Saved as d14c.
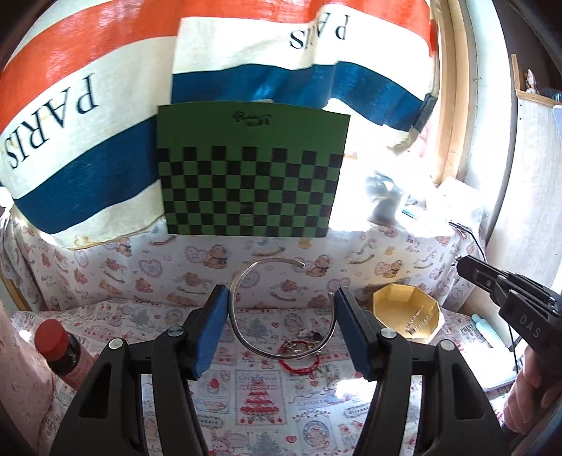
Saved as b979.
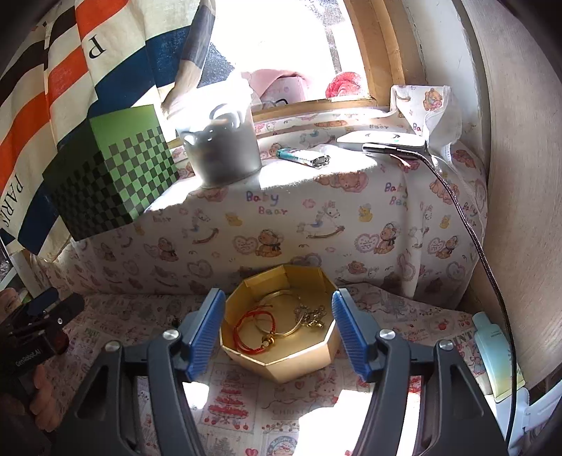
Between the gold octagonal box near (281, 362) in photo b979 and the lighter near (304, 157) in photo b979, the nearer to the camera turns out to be the gold octagonal box.
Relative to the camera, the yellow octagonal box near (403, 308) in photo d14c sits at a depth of 0.310 m.
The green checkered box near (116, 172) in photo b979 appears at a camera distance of 0.175 m.
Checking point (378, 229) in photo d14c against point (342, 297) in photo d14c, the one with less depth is point (342, 297) in photo d14c.
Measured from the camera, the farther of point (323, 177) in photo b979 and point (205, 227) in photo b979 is point (205, 227) in photo b979.
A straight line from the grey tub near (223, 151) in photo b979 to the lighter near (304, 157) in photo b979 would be 0.080 m long.
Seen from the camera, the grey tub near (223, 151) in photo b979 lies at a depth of 0.194 m.
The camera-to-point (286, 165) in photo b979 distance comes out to 0.216 m.
